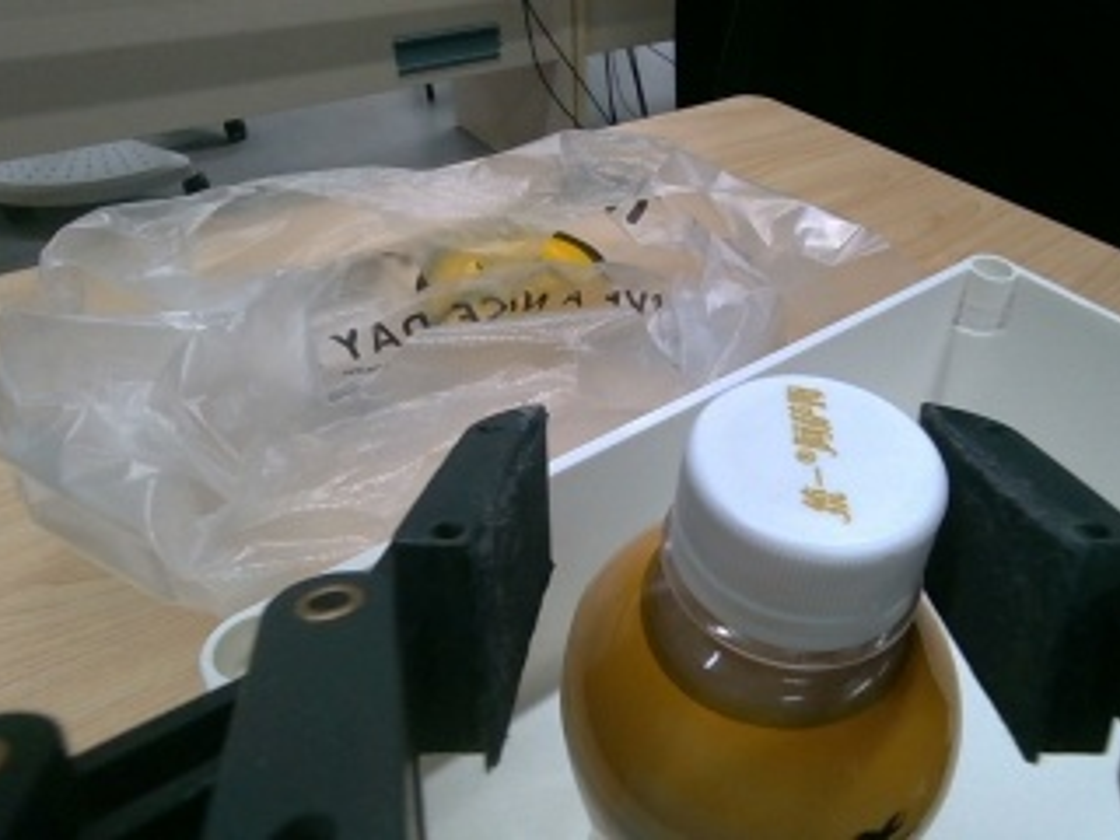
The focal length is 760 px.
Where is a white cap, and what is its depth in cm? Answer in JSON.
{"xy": [813, 488], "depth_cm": 7.7}
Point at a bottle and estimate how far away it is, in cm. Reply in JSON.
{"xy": [761, 708], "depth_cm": 8.1}
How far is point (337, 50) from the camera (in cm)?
131.7
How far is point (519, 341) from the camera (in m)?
0.207
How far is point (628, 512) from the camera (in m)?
0.228
